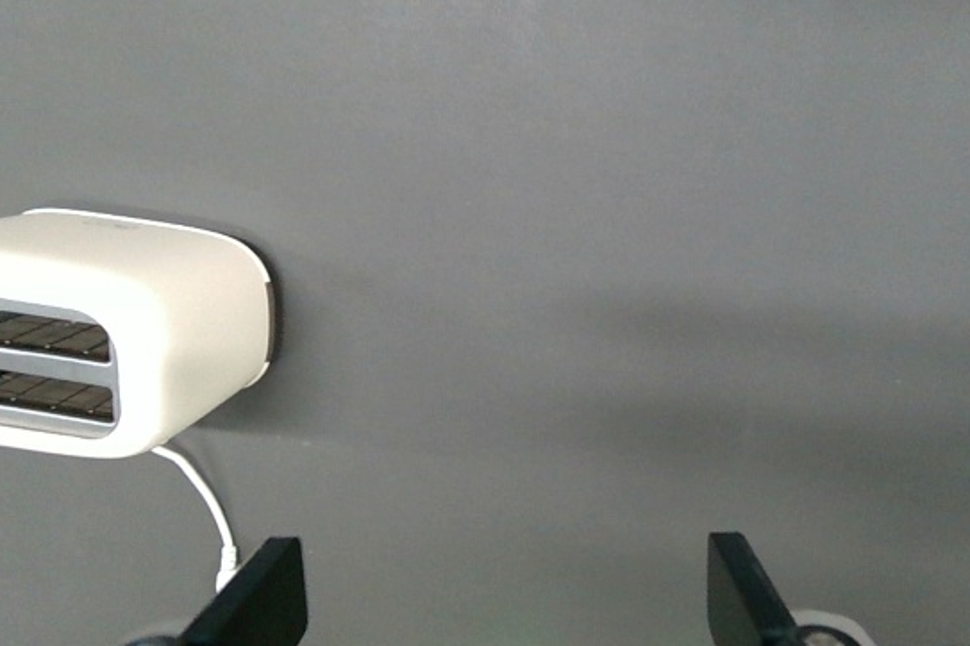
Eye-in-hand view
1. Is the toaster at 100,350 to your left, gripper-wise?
yes
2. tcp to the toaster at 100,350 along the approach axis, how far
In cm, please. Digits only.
28.4
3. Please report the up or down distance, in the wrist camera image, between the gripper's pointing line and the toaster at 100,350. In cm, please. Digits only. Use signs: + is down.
-1.6
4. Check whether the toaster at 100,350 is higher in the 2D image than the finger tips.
yes
